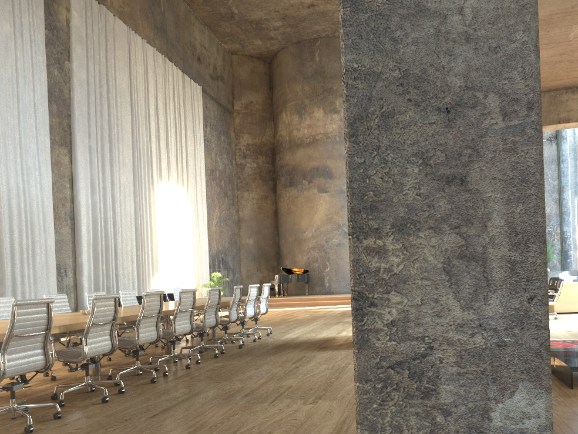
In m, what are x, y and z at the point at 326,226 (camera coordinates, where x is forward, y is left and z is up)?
(22.83, -1.66, -0.41)

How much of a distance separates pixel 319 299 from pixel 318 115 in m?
8.24

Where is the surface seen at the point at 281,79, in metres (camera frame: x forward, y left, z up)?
(24.74, 0.37, 6.22)

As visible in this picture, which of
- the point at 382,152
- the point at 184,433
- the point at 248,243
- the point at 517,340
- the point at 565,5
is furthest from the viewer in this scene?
the point at 248,243

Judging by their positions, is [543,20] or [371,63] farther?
[543,20]

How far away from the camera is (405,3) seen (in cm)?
131

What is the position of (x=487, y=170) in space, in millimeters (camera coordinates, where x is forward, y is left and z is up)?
(1214, -457, 105)

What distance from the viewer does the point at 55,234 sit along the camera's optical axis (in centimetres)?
1208

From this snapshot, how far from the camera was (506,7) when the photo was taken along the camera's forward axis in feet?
4.08

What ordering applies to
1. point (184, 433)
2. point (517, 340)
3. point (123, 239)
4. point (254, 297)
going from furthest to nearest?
point (123, 239), point (254, 297), point (184, 433), point (517, 340)

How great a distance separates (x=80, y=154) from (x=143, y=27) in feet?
19.9

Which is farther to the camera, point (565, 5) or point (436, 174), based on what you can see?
point (565, 5)

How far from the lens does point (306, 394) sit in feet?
15.3

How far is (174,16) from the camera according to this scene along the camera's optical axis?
64.1ft

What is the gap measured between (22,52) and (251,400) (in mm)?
10241

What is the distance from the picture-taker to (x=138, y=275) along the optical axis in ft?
49.4

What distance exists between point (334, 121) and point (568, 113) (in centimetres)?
1539

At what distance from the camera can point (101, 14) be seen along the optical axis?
1467 centimetres

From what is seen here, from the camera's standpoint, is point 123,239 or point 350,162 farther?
point 123,239

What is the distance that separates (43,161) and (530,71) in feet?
39.9

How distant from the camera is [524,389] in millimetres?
1138

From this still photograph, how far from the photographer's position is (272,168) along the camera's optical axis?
1002 inches

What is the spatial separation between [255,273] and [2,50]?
1496 cm
